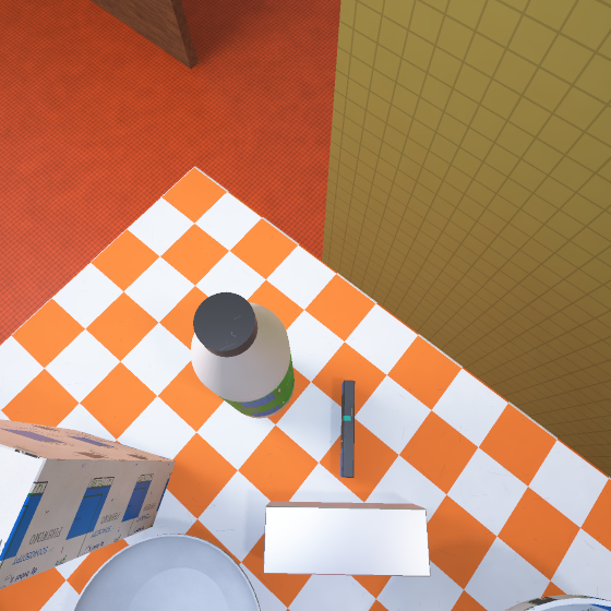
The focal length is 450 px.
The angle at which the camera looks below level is 71°.
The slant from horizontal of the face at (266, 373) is 65°.
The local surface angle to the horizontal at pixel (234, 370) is 65°.
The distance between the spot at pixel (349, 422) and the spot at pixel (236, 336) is 6.8in.
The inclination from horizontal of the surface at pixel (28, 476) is 1°.
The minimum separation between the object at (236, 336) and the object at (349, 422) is 1.6in.
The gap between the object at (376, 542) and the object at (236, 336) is 2.5in.
